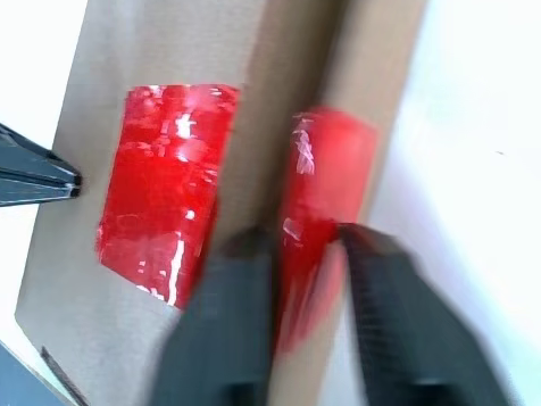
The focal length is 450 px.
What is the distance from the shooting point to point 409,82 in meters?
0.154

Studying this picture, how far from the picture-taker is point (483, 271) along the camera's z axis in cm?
13.4

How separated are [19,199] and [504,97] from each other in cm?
14.8

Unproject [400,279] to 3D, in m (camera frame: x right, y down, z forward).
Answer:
(0.021, 0.012, 0.072)

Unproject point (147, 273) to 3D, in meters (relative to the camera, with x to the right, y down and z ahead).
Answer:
(-0.027, 0.015, 0.100)

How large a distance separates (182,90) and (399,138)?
83 millimetres

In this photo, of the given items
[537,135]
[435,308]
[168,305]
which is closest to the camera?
[435,308]

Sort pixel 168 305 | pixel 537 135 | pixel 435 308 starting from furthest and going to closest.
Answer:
1. pixel 537 135
2. pixel 168 305
3. pixel 435 308

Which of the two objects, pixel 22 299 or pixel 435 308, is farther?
pixel 22 299

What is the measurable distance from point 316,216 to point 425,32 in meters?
0.101

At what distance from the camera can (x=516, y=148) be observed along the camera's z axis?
0.132 metres

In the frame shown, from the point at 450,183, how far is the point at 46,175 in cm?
12.3

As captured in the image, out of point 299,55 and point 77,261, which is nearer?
point 299,55

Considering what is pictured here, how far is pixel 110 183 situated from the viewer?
12.2 cm

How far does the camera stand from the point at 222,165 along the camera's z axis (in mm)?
89

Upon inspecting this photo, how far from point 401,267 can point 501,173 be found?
0.261ft

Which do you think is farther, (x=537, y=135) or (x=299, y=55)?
(x=537, y=135)

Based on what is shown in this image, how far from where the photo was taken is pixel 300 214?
8.4cm

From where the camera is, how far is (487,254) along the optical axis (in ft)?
0.440

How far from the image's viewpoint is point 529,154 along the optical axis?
130mm

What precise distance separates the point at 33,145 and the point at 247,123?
7.7cm

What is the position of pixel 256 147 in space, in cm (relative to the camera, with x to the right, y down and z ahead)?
(-0.3, -1.1, 8.9)

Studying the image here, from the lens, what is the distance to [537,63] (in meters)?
0.131
